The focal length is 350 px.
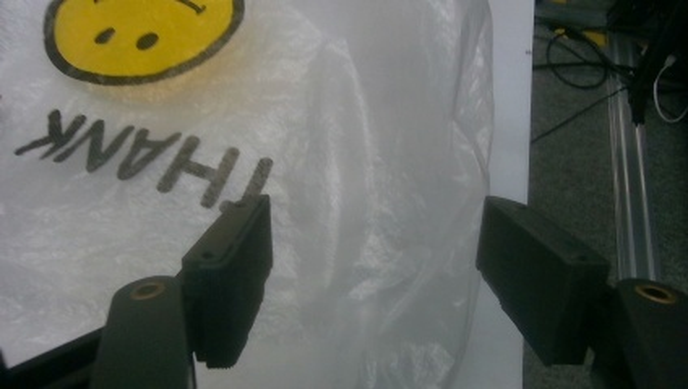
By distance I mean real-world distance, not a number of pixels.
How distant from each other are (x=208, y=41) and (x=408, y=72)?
0.372 ft

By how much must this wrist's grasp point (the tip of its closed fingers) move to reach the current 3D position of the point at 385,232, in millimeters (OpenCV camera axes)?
(10, 11, 47)

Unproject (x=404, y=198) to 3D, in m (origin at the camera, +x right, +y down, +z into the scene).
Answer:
(0.029, 0.002, 0.166)

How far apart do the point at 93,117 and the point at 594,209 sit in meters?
1.07

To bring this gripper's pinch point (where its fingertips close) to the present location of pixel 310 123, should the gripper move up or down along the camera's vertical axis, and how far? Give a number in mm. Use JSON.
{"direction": "up", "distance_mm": 43}

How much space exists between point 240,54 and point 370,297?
14.8 cm

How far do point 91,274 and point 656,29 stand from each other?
1.36 metres

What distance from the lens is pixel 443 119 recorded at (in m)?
0.18

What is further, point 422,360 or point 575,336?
point 422,360

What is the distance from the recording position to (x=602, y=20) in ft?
3.79

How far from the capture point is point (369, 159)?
0.17 meters

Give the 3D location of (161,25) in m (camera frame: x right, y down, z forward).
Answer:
(-0.104, -0.097, 0.200)

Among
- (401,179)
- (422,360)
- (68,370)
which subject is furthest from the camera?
(401,179)

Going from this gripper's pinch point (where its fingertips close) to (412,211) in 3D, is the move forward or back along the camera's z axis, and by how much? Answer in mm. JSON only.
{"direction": "forward", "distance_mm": 51}

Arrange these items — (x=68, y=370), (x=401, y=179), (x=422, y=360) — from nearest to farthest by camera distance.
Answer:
(x=68, y=370)
(x=422, y=360)
(x=401, y=179)

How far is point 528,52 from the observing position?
20.4 centimetres

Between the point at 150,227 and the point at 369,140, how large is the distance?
0.11 meters

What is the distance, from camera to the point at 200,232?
15.8 centimetres

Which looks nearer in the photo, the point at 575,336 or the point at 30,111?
the point at 575,336

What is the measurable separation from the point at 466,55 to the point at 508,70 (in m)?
0.03

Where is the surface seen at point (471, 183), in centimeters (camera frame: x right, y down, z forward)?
(6.2, -0.5, 17.0)

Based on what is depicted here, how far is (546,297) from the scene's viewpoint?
0.07 metres

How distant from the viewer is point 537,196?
921 millimetres

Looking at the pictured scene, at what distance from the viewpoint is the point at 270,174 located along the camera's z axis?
0.17 meters

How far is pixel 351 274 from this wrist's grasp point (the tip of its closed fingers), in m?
0.05

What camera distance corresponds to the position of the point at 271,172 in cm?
17.0
